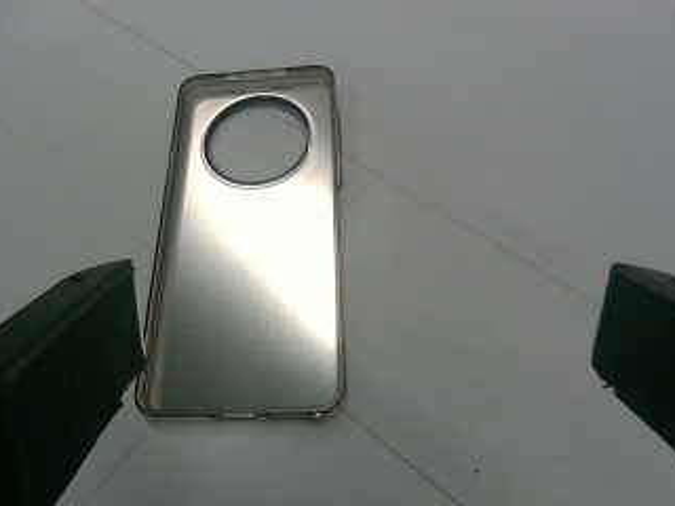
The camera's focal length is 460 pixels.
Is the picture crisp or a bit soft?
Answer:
A bit soft and grainy
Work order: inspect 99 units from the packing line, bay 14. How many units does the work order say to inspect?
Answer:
99 units
Distance of the phone case located at <254, 254> from camera < 400 millimetres?
Answer:
yes
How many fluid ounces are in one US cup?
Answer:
There are 8 US fluid ounces in one US cup.
What depth would a depth sensor at the camera report for the point at <161, 53>? Use a full sentence.
Answer:
The point at <161, 53> sits 261 millimetres from the camera.
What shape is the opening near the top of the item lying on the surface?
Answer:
The opening is round.
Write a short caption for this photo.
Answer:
Phone case between gripper jaws
Can you tell me which is farther away, the point at <625, 157> or the point at <9, 100>? Use a full sentence.
Answer:
Of the point at <625, 157> and the point at <9, 100>, the one with the larger depth is the point at <9, 100>.
